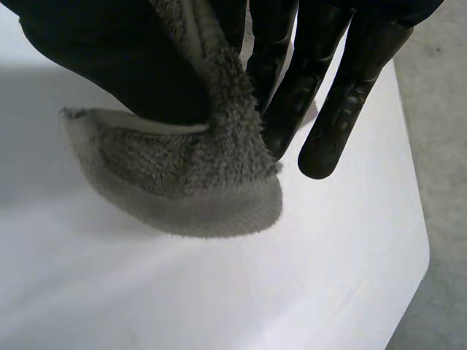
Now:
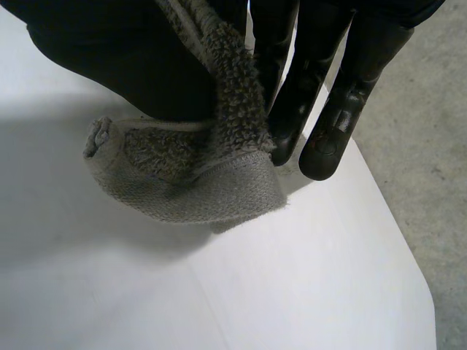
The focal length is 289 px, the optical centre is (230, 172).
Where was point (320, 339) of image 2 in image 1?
[303, 242]
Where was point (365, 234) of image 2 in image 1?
[377, 187]
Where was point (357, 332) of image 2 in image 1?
[337, 252]
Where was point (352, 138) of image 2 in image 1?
[400, 100]
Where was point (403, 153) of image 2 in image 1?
[448, 124]
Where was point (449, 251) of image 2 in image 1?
[461, 225]
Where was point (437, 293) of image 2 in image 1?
[436, 259]
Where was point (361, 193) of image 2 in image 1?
[388, 153]
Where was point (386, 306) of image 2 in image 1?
[373, 246]
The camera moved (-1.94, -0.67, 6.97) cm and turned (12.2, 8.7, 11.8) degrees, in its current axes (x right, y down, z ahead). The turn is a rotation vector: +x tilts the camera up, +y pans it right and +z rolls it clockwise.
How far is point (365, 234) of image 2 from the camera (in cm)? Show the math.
Match in image 1: (377, 187)
Lens distortion: small
With the camera's turn undone = (377, 187) rotated by (-12.2, -8.7, -11.8) degrees = (334, 222)
Parallax in x = 334 - 365 = -31 px
Pixels from centre = 334 - 230 = 104 px
Depth = (focal length * move right - pixels from centre * move ahead) / parallax = (289 * (-1.94) - 104 * 6.97) / (-31) = (-560.66 - 724.88) / (-31) = -1285.54 / (-31) = 41.5 cm
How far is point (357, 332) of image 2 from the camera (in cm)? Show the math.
Match in image 1: (337, 252)
Lens distortion: small
With the camera's turn undone = (337, 252) rotated by (-12.2, -8.7, -11.8) degrees = (316, 297)
Parallax in x = 316 - 357 = -41 px
Pixels from centre = 316 - 230 = 86 px
Depth = (focal length * move right - pixels from centre * move ahead) / parallax = (289 * (-1.94) - 86 * 6.97) / (-41) = (-560.66 - 599.42) / (-41) = -1160.08 / (-41) = 28.3 cm
